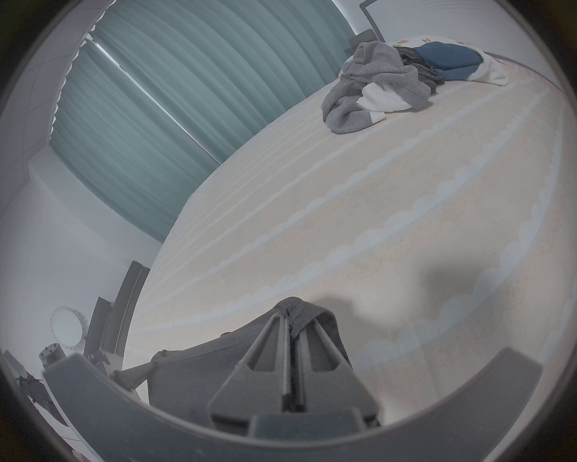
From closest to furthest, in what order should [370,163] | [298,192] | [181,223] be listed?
[370,163] < [298,192] < [181,223]

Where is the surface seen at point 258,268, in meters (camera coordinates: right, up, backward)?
(-0.034, -0.042, -0.177)

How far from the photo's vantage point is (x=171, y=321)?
9.42 inches

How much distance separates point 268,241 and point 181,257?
34.6 cm

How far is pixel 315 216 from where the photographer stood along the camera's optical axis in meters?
0.170

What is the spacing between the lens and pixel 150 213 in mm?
1623

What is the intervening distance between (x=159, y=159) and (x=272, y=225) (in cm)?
177.3

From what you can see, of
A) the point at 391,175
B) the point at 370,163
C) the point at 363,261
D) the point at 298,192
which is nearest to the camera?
the point at 363,261

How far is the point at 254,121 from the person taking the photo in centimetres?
114.2

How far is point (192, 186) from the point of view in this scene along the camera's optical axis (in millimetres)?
1491

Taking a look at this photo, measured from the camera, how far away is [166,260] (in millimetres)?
506

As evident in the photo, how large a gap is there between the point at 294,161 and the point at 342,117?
0.125 m

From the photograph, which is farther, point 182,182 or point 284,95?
point 182,182

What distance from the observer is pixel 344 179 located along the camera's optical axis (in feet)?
0.572

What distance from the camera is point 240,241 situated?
0.234 meters

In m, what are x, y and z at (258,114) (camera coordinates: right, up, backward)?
(-0.250, 0.979, -1.109)

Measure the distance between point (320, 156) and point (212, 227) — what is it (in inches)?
11.20

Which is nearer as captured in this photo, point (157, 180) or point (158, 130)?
point (158, 130)

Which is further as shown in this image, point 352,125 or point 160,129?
point 160,129

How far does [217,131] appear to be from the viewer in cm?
114.9

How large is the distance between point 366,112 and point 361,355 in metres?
0.325

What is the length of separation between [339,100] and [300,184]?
22.8 cm

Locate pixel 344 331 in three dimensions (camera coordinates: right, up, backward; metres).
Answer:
(0.038, -0.067, -0.092)
